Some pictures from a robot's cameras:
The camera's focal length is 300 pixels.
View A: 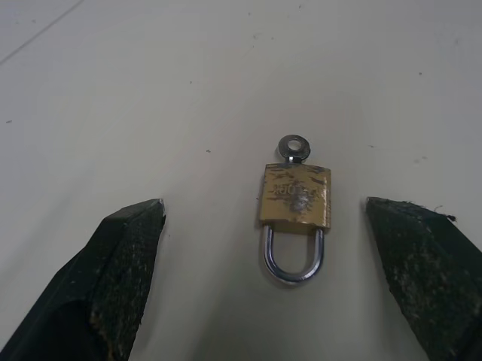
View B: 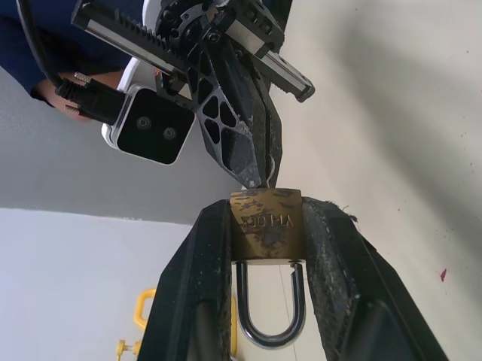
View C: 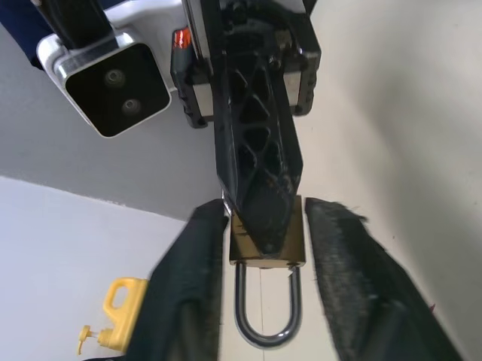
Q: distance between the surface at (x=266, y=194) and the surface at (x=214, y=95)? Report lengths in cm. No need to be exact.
About 5 cm, straight-line.
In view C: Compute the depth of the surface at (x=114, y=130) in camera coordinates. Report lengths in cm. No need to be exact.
15 cm or so.
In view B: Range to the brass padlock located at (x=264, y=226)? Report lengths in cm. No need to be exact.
9 cm or so.
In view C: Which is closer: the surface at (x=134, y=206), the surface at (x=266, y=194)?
The surface at (x=266, y=194), it seems.
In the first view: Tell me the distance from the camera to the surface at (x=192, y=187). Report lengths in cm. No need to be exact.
Close to 11 cm.
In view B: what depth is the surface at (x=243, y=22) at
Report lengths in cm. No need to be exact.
Approximately 12 cm.
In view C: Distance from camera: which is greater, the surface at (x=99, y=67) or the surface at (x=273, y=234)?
Probably the surface at (x=99, y=67).
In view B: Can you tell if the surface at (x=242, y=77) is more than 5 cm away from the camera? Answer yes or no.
Yes.
